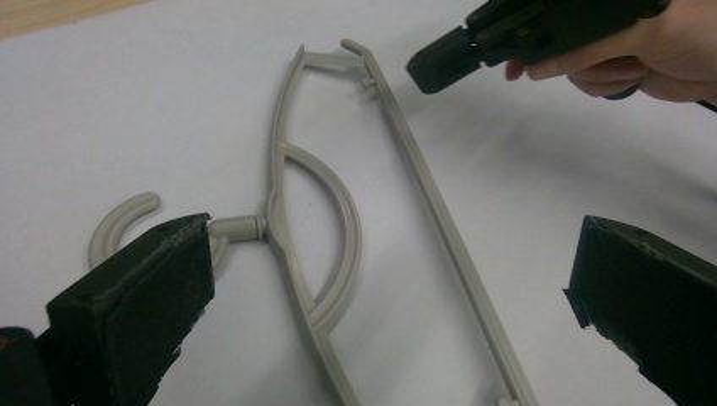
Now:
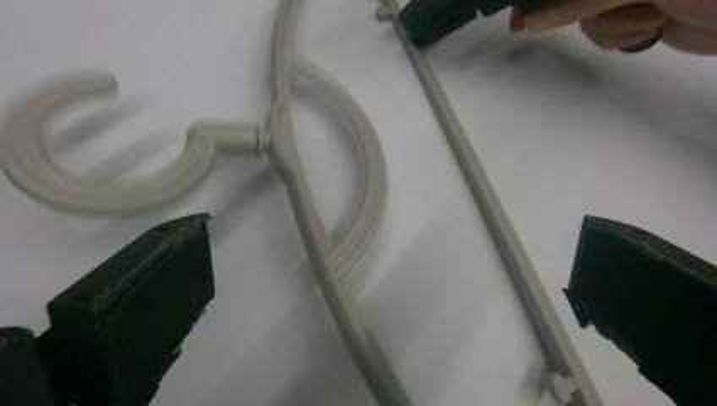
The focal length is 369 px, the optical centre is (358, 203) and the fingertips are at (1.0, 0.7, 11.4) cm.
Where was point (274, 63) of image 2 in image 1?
[270, 159]
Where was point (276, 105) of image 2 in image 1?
[271, 195]
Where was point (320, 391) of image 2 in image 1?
out of view
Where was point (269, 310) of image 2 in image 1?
[262, 362]
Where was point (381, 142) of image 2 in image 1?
[360, 209]
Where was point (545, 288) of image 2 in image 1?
[498, 315]
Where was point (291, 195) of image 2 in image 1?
[282, 268]
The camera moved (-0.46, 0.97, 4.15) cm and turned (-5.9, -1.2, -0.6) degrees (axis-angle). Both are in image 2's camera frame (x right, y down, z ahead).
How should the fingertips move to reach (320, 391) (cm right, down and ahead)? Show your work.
Match in image 1: out of view, so can't triangulate
Estimated depth ≈ 12.6 cm
Right of the camera = (x - centre x) · depth / focal length = (320 - 358) · 12.6 / 369 = -1.3 cm
Down from the camera = (y - centre y) · depth / focal length = (391 - 203) · 12.6 / 369 = 6.4 cm
From the fingertips = (right, down, depth) - fingertips = (-1.3, 6.4, 12.6) - (1.0, 0.7, 11.4) = (-2.3, 5.7, 1.2) cm
Between the fingers? no
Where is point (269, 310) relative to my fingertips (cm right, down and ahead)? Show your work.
Match in image 1: (262, 362)
Lens distortion: too large to triangulate
Estimated depth ≈ 13.6 cm
Right of the camera = (x - centre x) · depth / focal length = (269 - 358) · 13.6 / 369 = -3.3 cm
Down from the camera = (y - centre y) · depth / focal length = (310 - 203) · 13.6 / 369 = 3.9 cm
From the fingertips = (right, down, depth) - fingertips = (-3.3, 3.9, 13.6) - (1.0, 0.7, 11.4) = (-4.3, 3.2, 2.2) cm
Between the fingers? no
